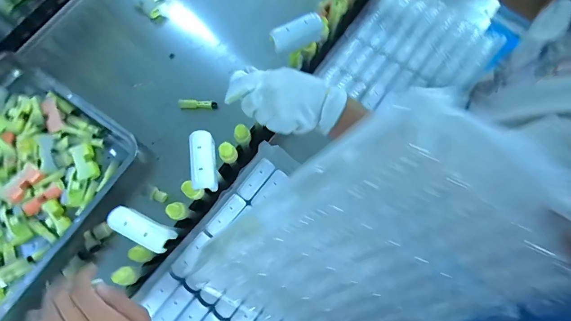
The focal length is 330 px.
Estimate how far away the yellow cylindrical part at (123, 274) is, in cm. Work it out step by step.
Opposite edges: (110, 276), (140, 276)
Actual size ≈ 4.2 cm
Apparent size = 140 - 110 = 30 px
Distance = focal length * actual size / apparent size = 330 * 4.2 / 30 = 46.2 cm
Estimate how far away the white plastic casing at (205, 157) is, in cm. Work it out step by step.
Opposite edges: (202, 130), (204, 189)
Actual size ≈ 7.7 cm
Apparent size = sqrt((204 - 202)^2 + (189 - 130)^2) = 59 px
Distance = focal length * actual size / apparent size = 330 * 7.7 / 59 = 43.1 cm
